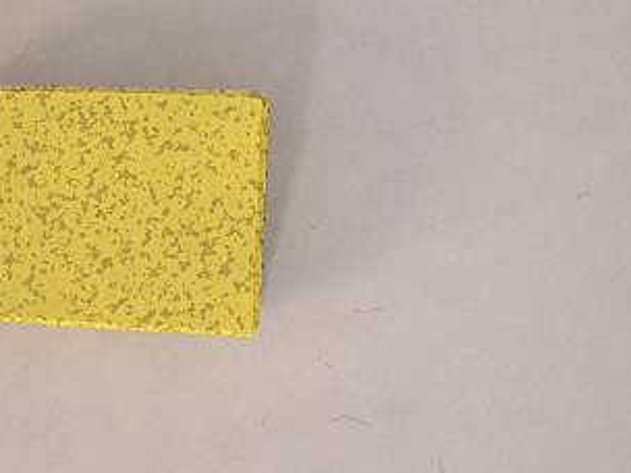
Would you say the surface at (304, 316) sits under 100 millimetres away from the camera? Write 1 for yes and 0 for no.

0

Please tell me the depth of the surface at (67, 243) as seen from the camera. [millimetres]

213

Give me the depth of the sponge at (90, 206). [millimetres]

213

